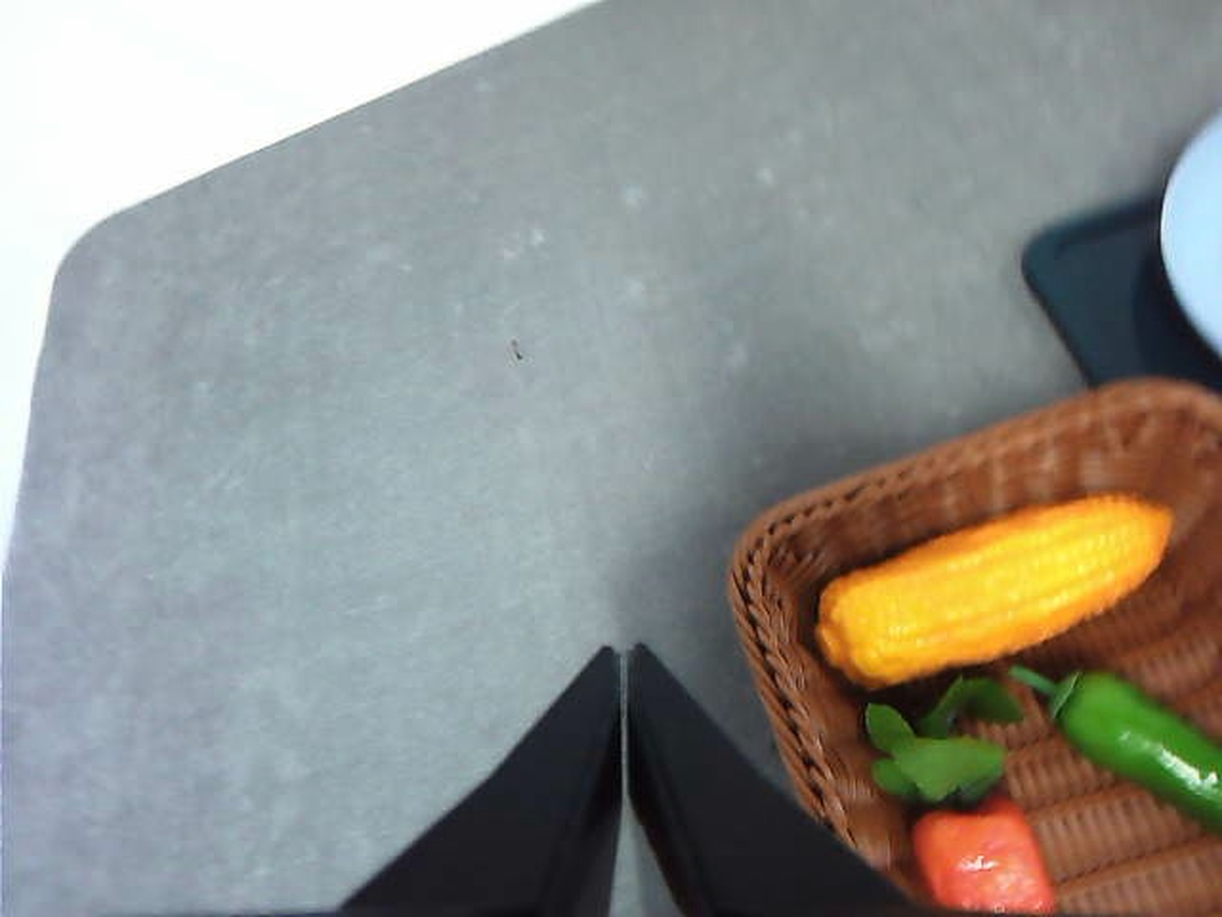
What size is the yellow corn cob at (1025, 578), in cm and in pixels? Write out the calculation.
Real size ≈ 13.5 cm
Edge pixels: (822, 646), (1169, 530)
Size in pixels = √((1169 − 822)² + (646 − 530)²) = 366 px
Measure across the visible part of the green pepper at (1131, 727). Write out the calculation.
Real size ≈ 2.9 cm
Edge pixels: (1105, 767), (1152, 697)
Size in pixels = √((1152 − 1105)² + (767 − 697)²) = 84 px
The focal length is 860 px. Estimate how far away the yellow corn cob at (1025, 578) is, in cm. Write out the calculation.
Depth = focal length × real size / size in pixels = 860 × 13.5 / 366 = 31.7 cm
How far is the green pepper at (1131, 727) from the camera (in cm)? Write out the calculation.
Depth = focal length × real size / size in pixels = 860 × 2.9 / 84 = 29.7 cm
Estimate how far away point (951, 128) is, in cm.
49.7
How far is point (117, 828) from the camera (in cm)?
43.1
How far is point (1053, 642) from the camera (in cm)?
34.0
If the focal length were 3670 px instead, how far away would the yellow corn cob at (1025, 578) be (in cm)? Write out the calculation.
Depth = focal length × real size / size in pixels = 3670 × 13.5 / 366 = 135.4 cm
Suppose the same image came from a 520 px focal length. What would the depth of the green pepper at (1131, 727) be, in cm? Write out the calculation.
Depth = focal length × real size / size in pixels = 520 × 2.9 / 84 = 18.0 cm
